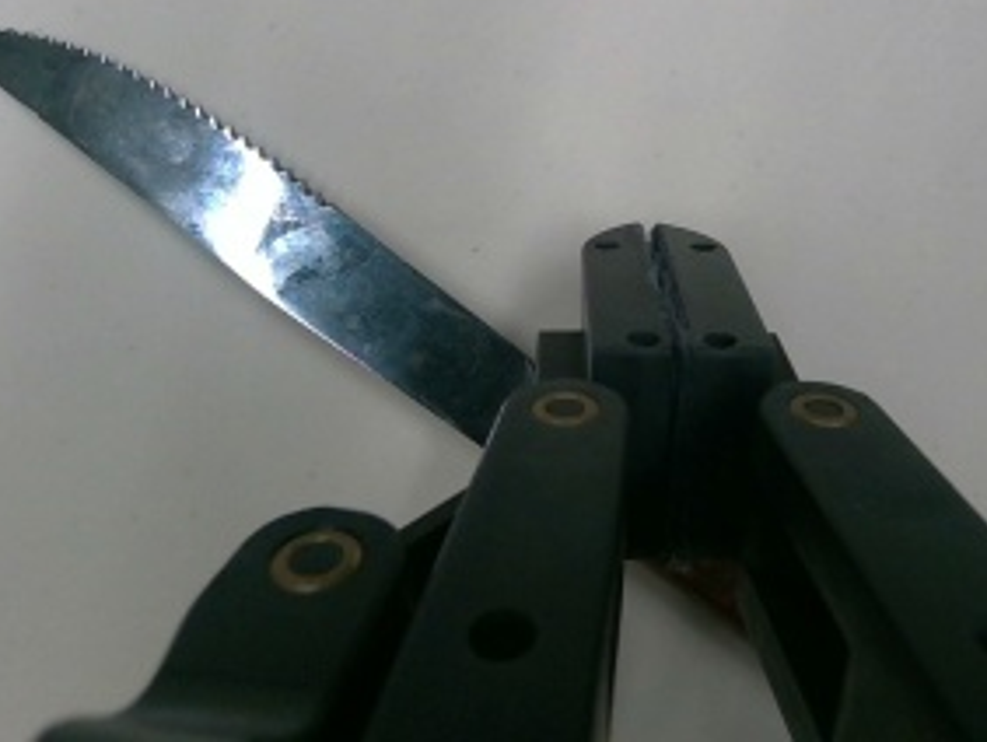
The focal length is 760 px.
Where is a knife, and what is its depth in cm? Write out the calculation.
Pixel: (246, 225)
Endpoints: (204, 244), (268, 157)
Size in the image = sqrt((268 - 204)^2 + (244 - 157)^2) = 108 px
Real size: about 1.5 cm
Depth = focal length * real size / size in the image = 760 * 1.5 / 108 = 10.6 cm
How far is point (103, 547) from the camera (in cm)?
10.1
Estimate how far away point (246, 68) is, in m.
0.11
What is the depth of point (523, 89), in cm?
11.0
